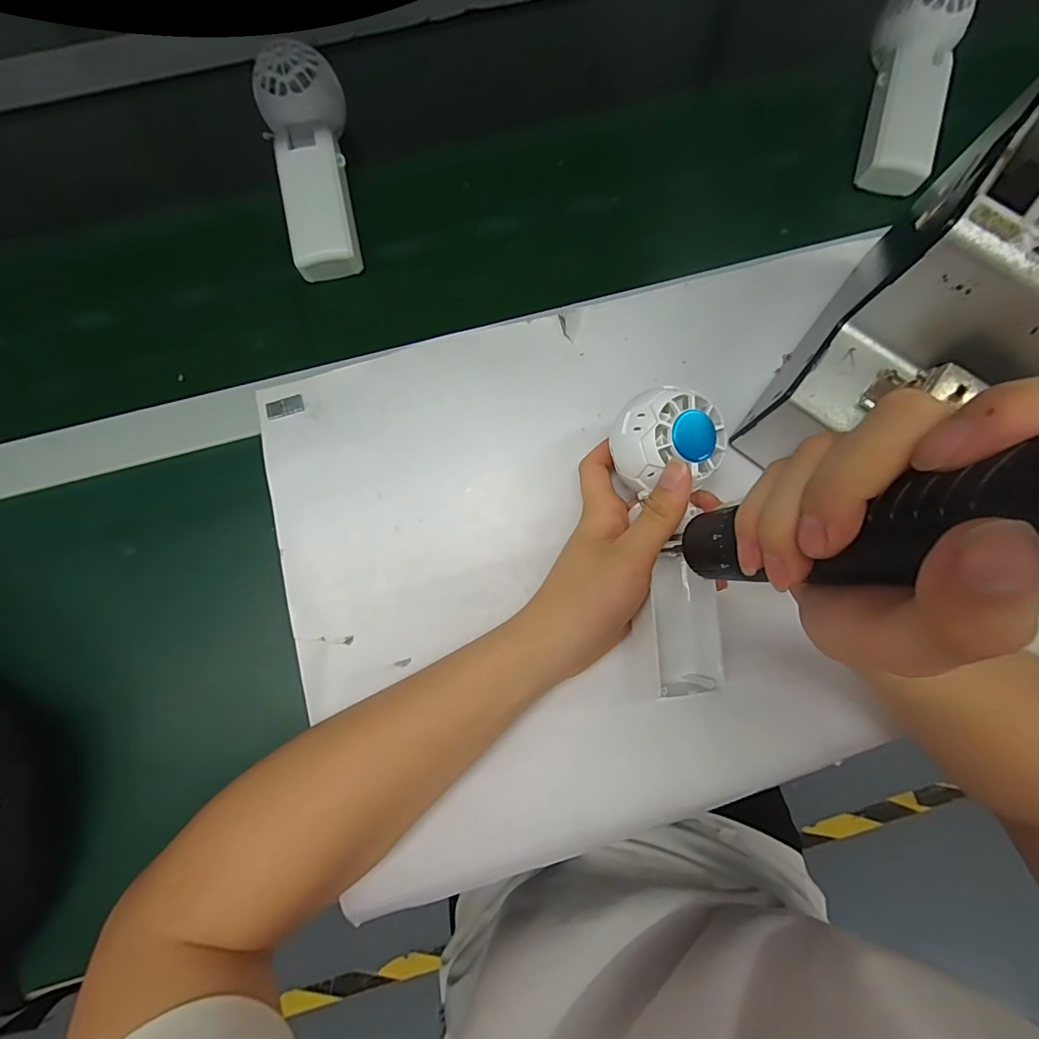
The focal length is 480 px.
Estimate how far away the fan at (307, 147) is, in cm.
35.1
